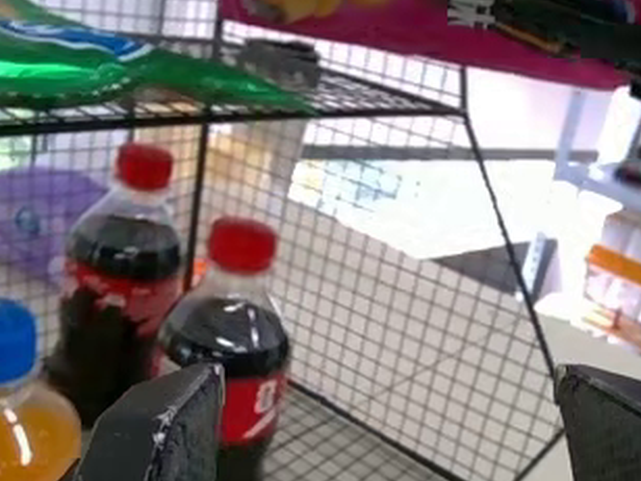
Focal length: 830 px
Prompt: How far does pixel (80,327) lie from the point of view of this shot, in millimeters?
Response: about 403 millimeters

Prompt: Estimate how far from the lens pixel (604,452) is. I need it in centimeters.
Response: about 8.8 centimeters

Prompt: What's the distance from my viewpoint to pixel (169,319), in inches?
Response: about 13.6 inches

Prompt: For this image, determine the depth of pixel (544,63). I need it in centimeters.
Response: about 32.2 centimeters

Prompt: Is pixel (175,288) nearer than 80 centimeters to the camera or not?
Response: yes

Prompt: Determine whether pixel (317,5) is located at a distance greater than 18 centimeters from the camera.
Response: yes

